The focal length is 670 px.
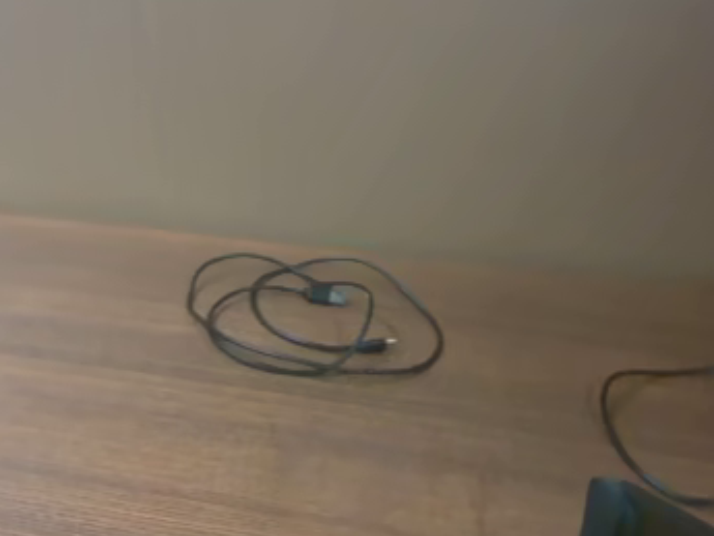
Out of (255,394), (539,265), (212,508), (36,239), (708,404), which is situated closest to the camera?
(212,508)

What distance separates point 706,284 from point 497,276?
0.623 feet

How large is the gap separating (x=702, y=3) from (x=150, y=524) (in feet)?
1.784

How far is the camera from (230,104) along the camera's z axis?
0.591m

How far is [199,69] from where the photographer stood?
22.75 inches

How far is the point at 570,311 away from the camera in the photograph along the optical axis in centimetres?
56.8

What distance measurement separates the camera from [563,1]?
551 mm

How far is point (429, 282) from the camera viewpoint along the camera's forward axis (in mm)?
587

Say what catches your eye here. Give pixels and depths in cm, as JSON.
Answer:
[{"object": "coil", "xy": [311, 315], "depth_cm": 51.8}]

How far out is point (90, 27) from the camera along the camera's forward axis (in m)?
0.564

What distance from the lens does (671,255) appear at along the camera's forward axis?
2.099 feet

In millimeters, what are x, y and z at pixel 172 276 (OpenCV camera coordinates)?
(-155, 7, 549)

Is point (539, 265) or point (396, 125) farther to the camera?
point (539, 265)

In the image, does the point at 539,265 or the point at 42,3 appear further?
the point at 539,265

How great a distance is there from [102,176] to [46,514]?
15.18 inches

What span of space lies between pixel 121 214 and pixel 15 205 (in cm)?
11.1

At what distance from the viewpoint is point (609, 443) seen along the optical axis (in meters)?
0.420

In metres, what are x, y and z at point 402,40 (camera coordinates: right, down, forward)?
(0.036, -0.189, 0.565)
